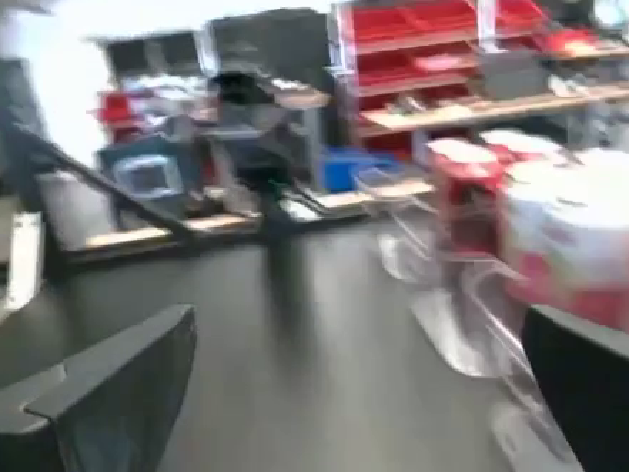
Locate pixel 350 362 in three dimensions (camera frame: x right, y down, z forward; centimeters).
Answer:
(3.2, 11.3, 41.0)

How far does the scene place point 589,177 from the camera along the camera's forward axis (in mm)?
417

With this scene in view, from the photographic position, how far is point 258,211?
2.467 ft

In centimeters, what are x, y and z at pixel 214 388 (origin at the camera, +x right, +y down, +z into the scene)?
(-8.7, 13.4, 40.2)

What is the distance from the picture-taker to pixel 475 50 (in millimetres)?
2900

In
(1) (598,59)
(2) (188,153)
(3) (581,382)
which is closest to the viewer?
(3) (581,382)

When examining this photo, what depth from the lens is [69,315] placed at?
0.590 metres

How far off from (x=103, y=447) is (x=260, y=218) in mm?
696

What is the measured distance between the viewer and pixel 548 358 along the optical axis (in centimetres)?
9.5

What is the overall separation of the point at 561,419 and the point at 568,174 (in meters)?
0.392

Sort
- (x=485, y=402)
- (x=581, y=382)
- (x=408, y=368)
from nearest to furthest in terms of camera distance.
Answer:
(x=581, y=382)
(x=485, y=402)
(x=408, y=368)

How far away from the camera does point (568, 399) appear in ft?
0.292

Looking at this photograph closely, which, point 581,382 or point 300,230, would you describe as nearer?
point 581,382

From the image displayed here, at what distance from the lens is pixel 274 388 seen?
390 millimetres

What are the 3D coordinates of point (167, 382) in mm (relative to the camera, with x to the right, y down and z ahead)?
(-29, 29, 91)

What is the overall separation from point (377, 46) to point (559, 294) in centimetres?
277.5

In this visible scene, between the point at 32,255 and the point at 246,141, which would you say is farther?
the point at 32,255

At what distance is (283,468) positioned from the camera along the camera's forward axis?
11.96 inches

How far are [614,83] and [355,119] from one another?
1.685 m

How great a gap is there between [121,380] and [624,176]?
0.465 meters

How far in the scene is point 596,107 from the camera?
9.133 ft

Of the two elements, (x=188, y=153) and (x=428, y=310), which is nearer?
(x=428, y=310)

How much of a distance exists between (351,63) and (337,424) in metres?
2.776
